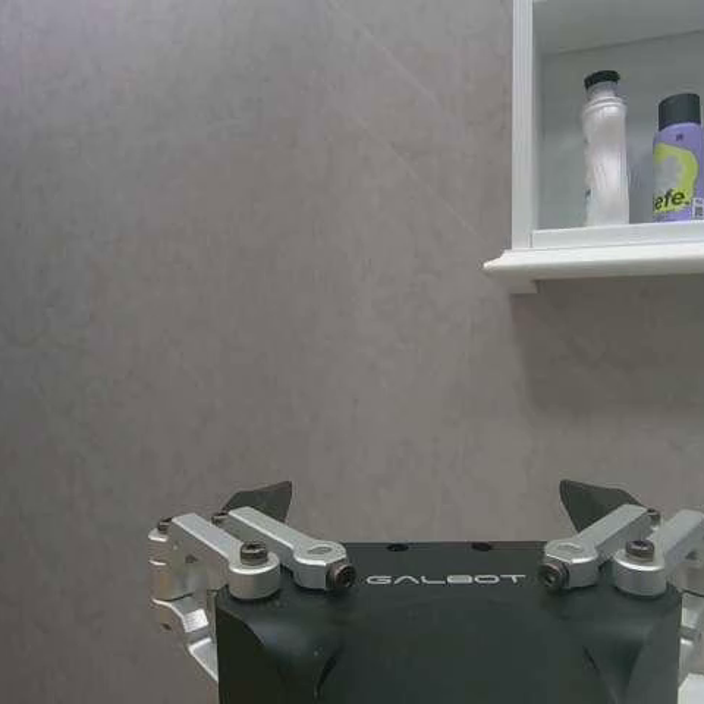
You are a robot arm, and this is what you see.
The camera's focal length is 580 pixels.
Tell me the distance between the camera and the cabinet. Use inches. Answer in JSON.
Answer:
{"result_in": 17.8}
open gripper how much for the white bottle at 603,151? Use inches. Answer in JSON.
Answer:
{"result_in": 1.4}
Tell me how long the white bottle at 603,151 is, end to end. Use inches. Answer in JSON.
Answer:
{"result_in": 5.5}
